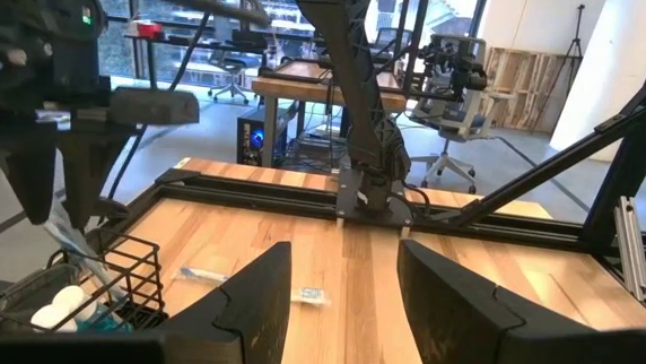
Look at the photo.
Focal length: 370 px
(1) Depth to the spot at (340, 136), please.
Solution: 3.09 metres.
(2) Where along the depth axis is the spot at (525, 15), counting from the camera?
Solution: 4.45 metres.
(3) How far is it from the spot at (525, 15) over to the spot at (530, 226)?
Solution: 4.81 metres.
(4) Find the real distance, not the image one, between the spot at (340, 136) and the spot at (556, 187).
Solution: 2.02 metres.
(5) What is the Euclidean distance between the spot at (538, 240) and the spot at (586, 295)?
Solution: 0.12 metres.
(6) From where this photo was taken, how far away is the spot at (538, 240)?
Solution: 0.60 metres.
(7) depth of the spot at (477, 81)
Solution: 1.69 metres.
